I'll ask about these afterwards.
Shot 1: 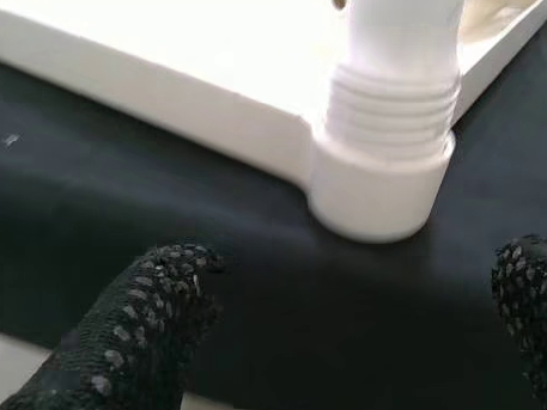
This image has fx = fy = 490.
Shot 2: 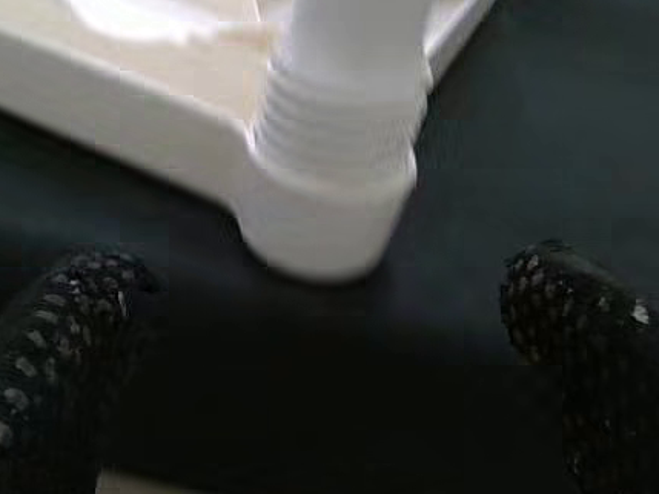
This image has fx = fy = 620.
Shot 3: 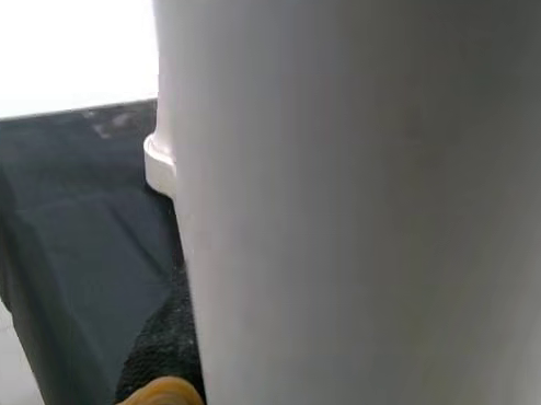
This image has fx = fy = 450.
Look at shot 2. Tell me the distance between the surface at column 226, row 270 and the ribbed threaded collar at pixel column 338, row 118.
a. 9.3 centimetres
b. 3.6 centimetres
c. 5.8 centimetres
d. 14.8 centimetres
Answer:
c
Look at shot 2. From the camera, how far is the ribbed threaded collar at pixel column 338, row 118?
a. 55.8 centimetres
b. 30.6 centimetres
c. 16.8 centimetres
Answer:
c
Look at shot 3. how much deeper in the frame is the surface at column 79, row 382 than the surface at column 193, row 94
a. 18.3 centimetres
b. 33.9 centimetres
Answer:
a
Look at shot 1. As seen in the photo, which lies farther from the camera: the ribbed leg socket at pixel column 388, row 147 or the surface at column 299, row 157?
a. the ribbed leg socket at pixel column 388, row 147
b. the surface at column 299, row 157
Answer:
b
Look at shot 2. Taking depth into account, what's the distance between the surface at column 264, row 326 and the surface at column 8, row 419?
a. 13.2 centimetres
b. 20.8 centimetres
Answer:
a
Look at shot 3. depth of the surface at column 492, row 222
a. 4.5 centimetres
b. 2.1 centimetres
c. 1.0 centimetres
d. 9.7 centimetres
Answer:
a
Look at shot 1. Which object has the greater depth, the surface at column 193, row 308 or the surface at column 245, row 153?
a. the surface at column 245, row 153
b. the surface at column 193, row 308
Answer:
a
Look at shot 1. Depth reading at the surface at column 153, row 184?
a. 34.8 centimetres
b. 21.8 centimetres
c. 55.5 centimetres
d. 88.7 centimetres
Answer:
b
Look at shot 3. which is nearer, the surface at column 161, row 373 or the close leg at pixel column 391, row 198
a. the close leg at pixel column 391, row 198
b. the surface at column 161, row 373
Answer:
a
